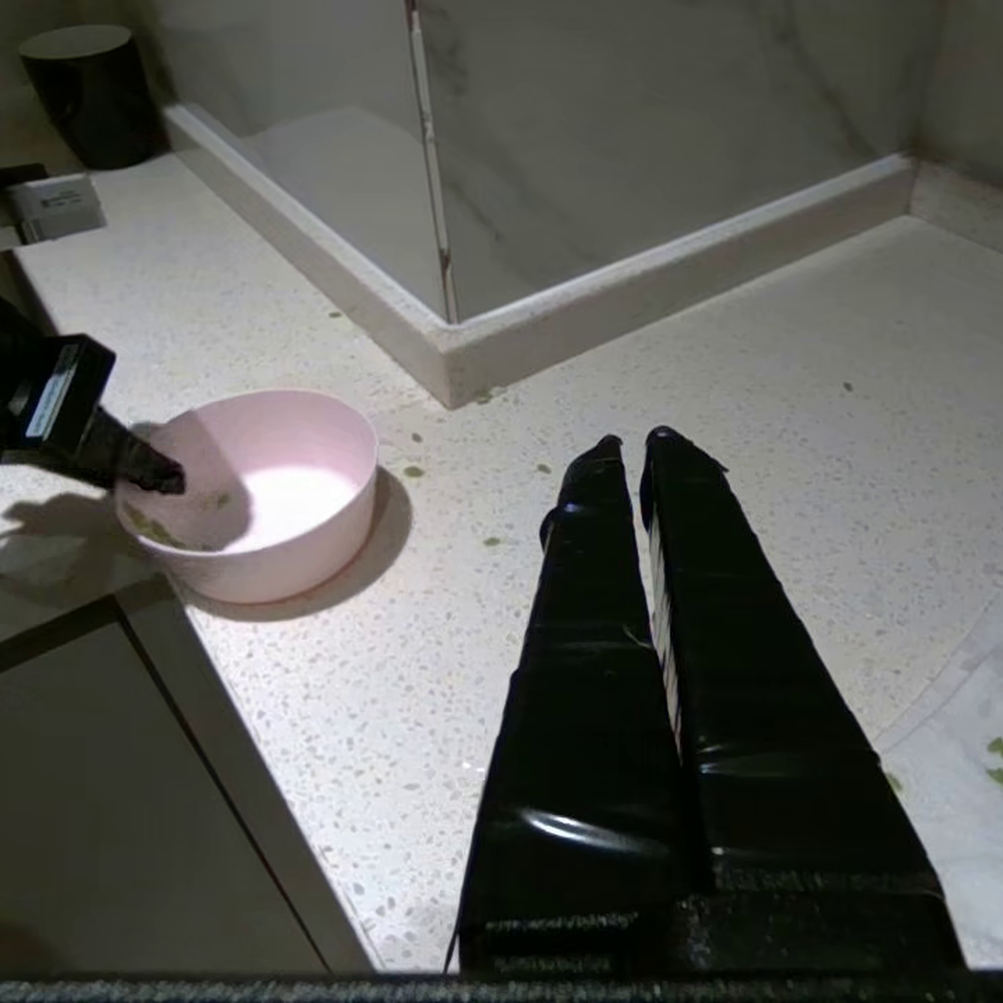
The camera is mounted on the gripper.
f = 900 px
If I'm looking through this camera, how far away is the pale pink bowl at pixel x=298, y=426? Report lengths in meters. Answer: Around 0.473 meters.
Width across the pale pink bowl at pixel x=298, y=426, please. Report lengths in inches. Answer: I'd estimate 4.6 inches.
